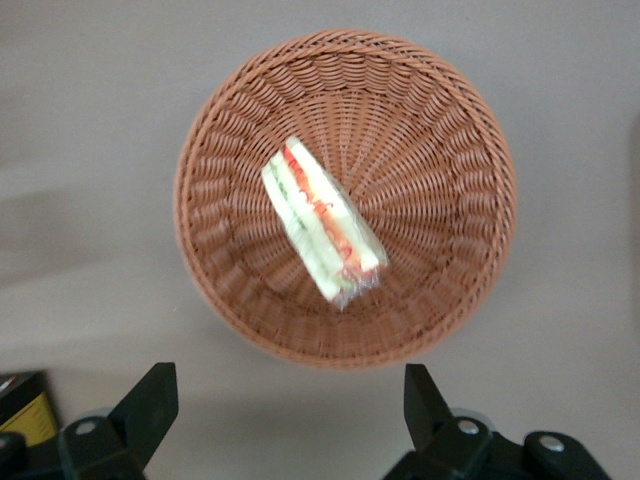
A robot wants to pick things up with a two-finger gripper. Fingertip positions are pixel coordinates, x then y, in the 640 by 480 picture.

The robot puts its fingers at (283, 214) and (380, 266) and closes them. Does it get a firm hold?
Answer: No

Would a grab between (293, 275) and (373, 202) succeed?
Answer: Yes

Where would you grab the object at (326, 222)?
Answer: [[299, 278], [360, 196]]

